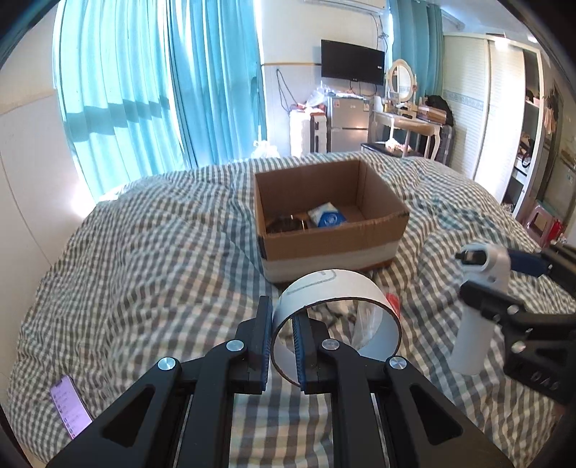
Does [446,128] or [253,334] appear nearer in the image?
[253,334]

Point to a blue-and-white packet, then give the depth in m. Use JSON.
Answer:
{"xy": [328, 217], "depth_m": 0.407}

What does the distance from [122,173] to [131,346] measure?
46.01 inches

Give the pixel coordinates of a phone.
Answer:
[70, 410]

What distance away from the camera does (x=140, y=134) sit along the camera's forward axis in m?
1.130

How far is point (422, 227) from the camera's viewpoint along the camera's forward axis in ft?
1.273

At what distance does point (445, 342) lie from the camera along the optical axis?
0.208 metres

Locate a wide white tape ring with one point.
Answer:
[337, 317]

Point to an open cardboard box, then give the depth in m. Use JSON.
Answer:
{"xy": [329, 248], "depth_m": 0.290}

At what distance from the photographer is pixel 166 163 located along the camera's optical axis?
158.7 cm

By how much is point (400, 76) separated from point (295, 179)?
8.386ft

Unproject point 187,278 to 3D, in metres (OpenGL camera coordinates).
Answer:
(-0.122, -0.041, -0.274)

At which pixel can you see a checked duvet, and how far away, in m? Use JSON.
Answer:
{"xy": [151, 274], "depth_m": 0.279}

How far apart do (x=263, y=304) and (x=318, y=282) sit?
0.100 feet

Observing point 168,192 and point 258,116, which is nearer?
point 168,192

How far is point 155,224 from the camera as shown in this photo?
15.26 inches

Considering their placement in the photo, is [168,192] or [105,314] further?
[168,192]

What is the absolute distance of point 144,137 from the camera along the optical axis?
119.0 cm

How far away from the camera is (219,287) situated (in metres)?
0.294

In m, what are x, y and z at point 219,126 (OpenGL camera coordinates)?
(-0.618, 1.255, -2.018)

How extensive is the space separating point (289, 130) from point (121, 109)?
1653mm

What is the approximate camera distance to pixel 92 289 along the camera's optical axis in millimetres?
330
